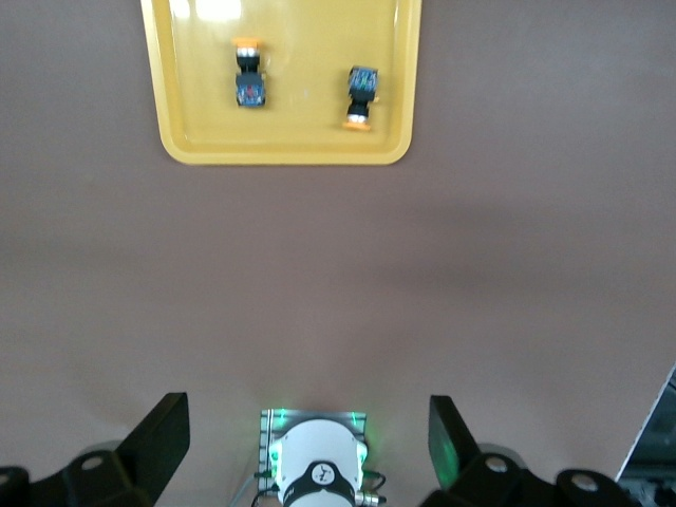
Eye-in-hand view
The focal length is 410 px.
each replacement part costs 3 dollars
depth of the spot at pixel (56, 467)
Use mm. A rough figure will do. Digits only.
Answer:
776
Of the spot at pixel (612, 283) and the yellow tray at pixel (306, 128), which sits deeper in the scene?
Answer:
spot at pixel (612, 283)
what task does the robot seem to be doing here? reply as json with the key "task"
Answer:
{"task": "picking up or placing small objects in a tray"}
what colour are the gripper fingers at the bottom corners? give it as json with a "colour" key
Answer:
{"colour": "black"}
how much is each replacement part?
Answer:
3 dollars
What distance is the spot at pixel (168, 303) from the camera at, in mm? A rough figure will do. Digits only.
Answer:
660
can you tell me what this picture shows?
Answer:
a view from above of a plain greyish surface with a yellow tray holding two small blue, black and orange items, plus black gripper fingers and a white device with green lights along the bottom edge.
